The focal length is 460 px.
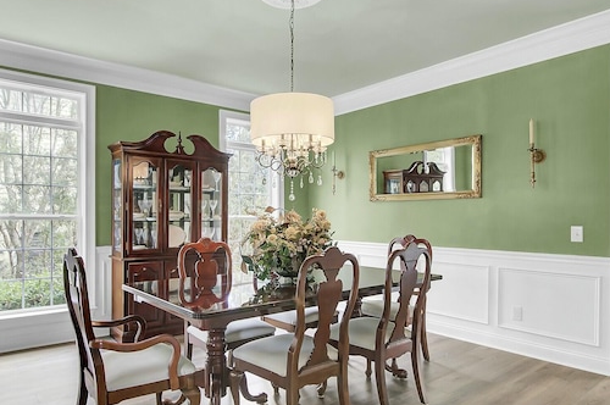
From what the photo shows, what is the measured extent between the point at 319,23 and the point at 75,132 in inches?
102

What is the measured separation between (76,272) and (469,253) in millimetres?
3495

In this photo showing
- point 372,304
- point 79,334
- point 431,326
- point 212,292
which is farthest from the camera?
point 431,326

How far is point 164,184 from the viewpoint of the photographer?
4444 millimetres

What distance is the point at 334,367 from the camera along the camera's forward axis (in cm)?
245

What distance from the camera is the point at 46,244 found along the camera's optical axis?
166 inches

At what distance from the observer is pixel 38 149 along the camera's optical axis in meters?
4.19

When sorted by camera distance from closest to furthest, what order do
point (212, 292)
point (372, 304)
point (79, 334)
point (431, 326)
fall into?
point (79, 334), point (212, 292), point (372, 304), point (431, 326)

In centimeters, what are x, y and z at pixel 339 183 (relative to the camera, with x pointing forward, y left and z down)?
(577, -43, -23)

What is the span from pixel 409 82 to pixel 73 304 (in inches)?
155

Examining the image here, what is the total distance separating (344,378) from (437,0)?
253 centimetres

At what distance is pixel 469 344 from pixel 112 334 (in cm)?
335

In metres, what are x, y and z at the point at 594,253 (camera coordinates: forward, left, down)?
(3.56, -2.22, 0.39)

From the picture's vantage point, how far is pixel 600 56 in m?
3.59

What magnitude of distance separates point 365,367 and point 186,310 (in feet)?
6.08

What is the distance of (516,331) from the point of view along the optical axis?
3.98 metres

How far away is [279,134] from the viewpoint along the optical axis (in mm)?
3059

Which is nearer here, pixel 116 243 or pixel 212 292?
pixel 212 292

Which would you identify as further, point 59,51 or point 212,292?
point 59,51

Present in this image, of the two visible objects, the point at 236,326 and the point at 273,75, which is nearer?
the point at 236,326

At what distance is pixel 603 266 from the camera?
3.51m

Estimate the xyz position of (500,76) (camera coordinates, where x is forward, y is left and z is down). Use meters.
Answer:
(4.20, -1.75, -1.13)

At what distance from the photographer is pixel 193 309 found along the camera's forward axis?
220 cm
